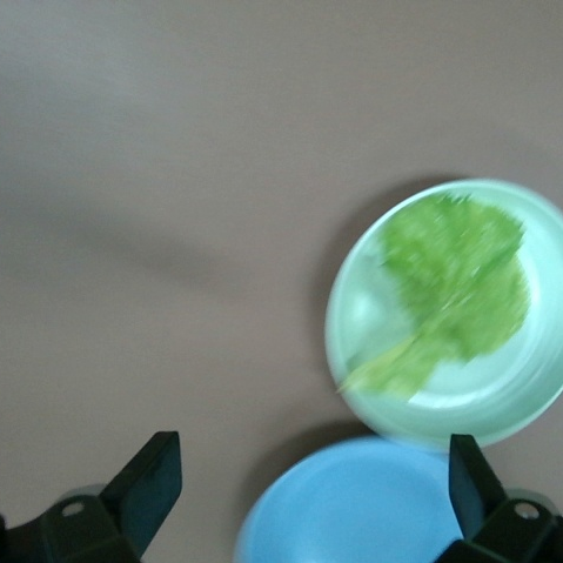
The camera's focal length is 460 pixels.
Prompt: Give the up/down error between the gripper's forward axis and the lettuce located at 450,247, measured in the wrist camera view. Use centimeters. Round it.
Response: Up: 8 centimeters

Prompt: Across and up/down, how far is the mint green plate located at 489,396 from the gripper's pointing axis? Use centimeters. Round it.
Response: Right: 13 centimeters / down: 4 centimeters

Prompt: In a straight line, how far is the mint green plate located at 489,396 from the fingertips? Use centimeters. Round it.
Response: Approx. 23 centimeters

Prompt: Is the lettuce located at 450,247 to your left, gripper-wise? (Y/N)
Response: N

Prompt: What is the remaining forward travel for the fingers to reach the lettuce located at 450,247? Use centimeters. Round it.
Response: Approx. 16 centimeters

